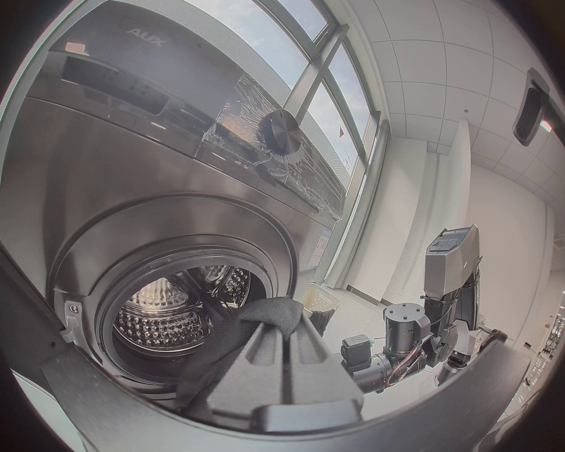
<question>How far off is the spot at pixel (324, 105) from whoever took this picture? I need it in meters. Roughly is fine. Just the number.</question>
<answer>1.16</answer>
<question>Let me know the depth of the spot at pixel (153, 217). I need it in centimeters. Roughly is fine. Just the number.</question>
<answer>12</answer>
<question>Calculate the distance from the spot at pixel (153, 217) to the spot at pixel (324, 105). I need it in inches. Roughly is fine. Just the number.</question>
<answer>63</answer>
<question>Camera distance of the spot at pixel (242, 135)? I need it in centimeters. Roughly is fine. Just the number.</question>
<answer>14</answer>
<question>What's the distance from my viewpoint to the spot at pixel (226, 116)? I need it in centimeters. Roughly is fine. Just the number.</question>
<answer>13</answer>
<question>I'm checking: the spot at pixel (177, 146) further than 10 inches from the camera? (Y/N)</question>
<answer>N</answer>
